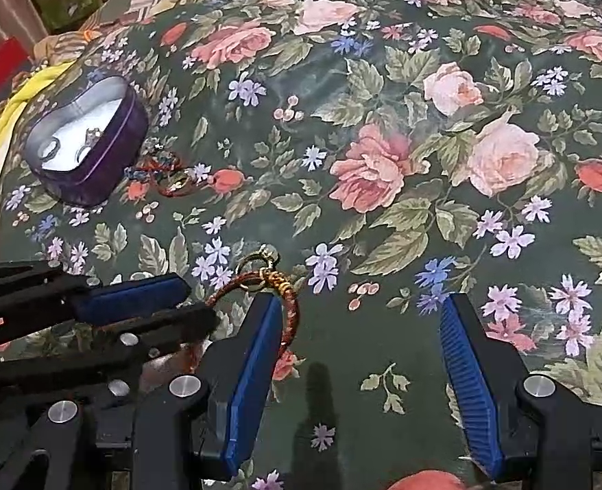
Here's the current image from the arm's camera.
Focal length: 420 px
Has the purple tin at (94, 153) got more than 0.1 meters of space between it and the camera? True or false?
True.
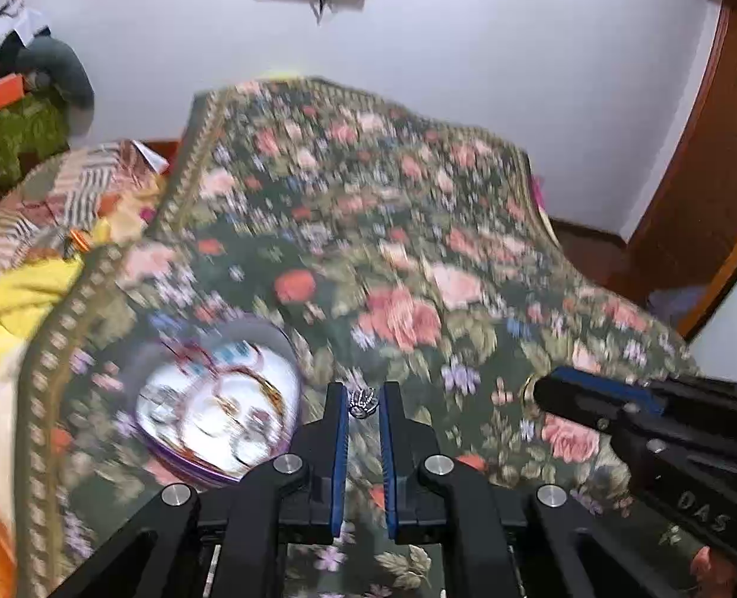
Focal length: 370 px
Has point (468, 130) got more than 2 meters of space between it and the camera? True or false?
False.
